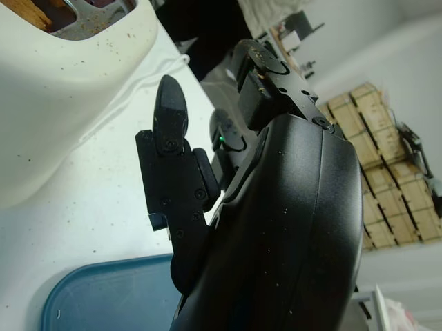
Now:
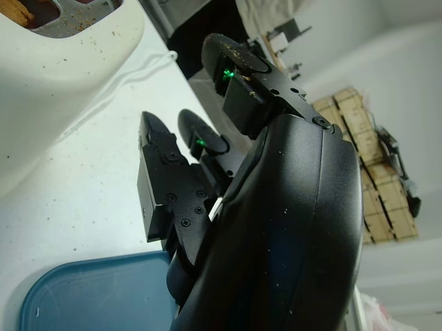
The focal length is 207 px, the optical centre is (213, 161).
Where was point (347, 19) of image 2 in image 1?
[362, 14]
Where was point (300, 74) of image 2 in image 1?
[313, 72]
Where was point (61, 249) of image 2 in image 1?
[81, 251]
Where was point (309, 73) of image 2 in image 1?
[323, 71]
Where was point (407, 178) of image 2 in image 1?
[431, 177]
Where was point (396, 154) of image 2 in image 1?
[419, 152]
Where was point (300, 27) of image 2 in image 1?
[312, 24]
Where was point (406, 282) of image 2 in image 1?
[432, 286]
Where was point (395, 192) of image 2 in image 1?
[419, 192]
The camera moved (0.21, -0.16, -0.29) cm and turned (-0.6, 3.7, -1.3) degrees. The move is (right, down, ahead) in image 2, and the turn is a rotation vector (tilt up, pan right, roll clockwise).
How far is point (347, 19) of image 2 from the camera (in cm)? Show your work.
Same point in image 1: (362, 14)
Lens distortion: small
Corrected for the turn = (362, 14) rotated by (0.6, -3.7, 1.3) degrees = (347, 20)
Disparity in y = 20 - 19 = 1 px, too small to triangulate
Depth by eye ~ 274.5 cm
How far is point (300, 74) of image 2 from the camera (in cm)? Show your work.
Same point in image 1: (313, 72)
Lens distortion: small
Corrected for the turn = (313, 72) rotated by (0.6, -3.7, 1.3) degrees = (299, 74)
Disparity in x = 299 - 300 = -1 px, too small to triangulate
Depth by eye ~ 299.0 cm
